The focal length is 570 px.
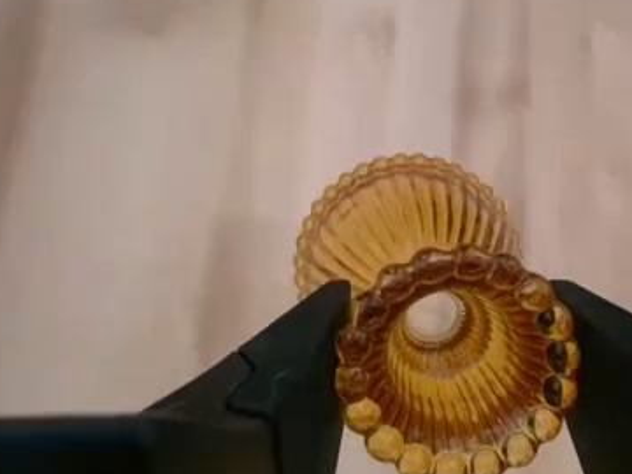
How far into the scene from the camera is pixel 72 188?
0.335 metres

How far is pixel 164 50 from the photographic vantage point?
0.353 metres

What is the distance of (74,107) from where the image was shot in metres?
0.343

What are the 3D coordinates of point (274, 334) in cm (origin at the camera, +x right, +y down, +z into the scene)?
(-0.6, 1.4, 8.3)

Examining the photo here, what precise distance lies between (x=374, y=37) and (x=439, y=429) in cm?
31.5

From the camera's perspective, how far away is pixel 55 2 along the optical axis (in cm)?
35.5

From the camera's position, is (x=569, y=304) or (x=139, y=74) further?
(x=139, y=74)

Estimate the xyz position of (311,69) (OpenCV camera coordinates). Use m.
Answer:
(-0.002, -0.105, 0.355)

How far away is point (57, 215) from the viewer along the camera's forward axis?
331 millimetres

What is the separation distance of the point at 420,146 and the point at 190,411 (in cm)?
30.6

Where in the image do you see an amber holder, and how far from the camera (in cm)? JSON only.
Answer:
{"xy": [439, 351], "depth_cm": 10.2}

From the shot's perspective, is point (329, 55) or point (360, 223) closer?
point (360, 223)

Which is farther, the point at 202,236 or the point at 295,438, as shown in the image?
the point at 202,236

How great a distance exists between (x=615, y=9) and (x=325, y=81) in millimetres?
221

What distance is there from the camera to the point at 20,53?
1.142ft

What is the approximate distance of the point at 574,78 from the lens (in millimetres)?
365

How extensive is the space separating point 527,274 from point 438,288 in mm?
15

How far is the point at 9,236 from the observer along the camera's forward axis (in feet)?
1.077
